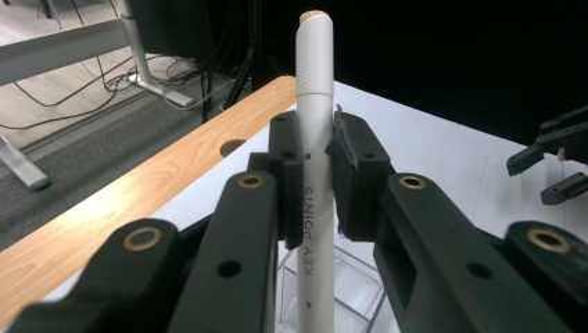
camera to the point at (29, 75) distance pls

49 inches

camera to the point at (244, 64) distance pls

59 inches

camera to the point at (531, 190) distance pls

15 inches

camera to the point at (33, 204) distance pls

44 inches

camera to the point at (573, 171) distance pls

17 inches

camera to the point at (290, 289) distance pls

10 inches

